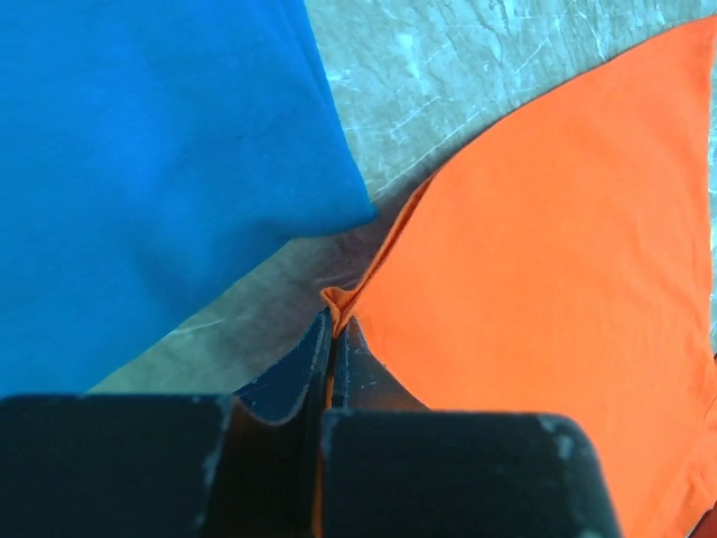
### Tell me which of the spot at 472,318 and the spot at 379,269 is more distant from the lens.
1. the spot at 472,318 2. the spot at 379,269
1.

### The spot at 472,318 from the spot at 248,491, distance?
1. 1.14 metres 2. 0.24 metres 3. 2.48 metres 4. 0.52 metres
2.

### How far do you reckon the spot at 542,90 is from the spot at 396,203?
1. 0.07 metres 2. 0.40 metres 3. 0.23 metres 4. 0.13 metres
4.

